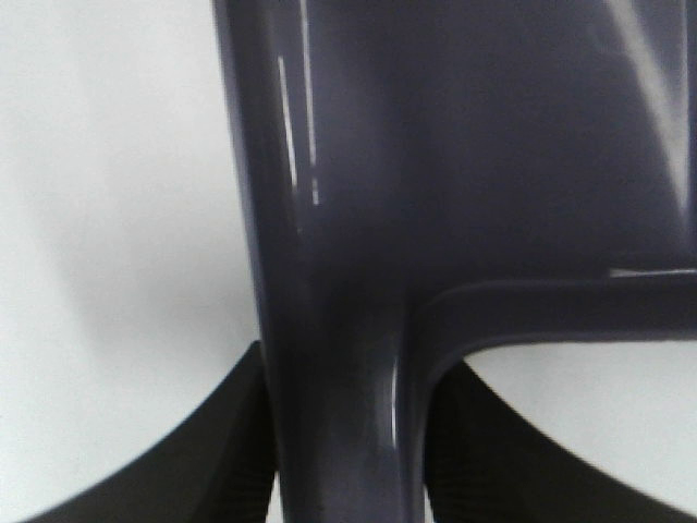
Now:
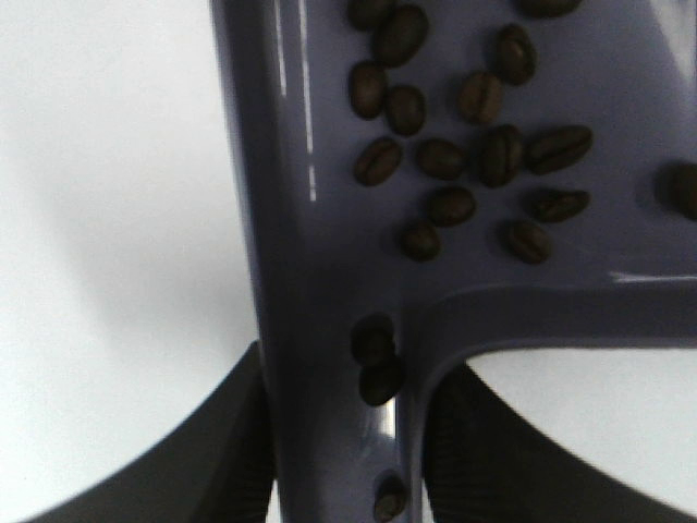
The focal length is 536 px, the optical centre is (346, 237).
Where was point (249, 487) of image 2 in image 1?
on the gripper
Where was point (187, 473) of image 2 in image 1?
on the gripper
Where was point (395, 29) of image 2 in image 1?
out of view
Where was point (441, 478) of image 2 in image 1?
on the gripper
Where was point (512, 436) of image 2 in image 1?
on the gripper
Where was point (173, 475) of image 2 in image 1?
on the gripper
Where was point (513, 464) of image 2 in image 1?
on the gripper
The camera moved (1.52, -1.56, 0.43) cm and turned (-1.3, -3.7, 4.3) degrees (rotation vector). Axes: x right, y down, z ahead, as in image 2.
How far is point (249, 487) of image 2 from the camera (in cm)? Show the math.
Match in image 1: it moves with the camera, so can't triangulate
Depth ≈ 8.6 cm
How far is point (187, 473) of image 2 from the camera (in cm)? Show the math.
Match in image 1: it moves with the camera, so can't triangulate
Depth ≈ 7.0 cm
